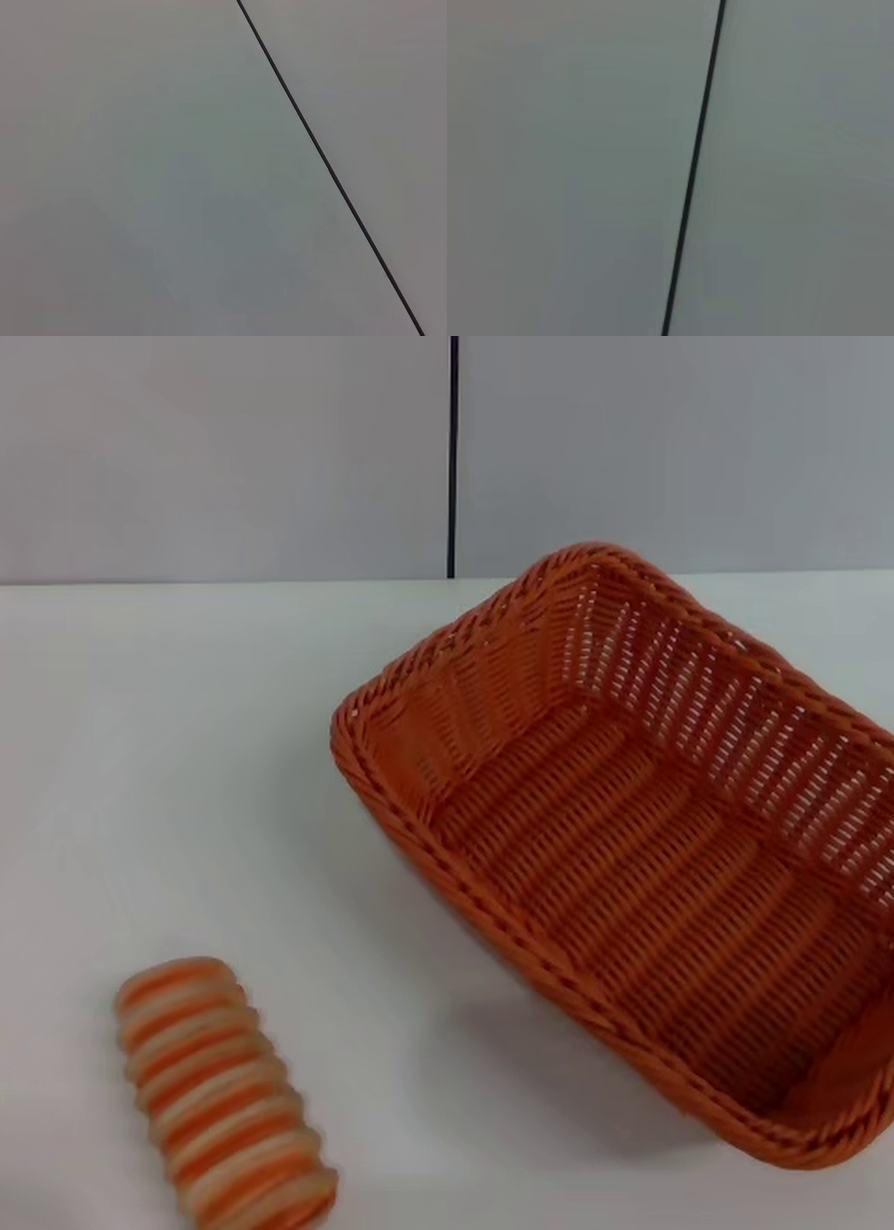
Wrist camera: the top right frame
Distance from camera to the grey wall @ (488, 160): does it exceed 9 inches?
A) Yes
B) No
A
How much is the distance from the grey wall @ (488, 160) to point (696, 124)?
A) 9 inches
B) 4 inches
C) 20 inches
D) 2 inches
B
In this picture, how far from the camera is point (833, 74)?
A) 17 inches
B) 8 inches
A
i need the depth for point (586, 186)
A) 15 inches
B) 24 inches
A
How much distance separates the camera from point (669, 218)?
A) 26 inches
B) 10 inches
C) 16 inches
C
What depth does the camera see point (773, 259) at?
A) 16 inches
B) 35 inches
A
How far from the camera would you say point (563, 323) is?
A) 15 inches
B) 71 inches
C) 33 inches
A
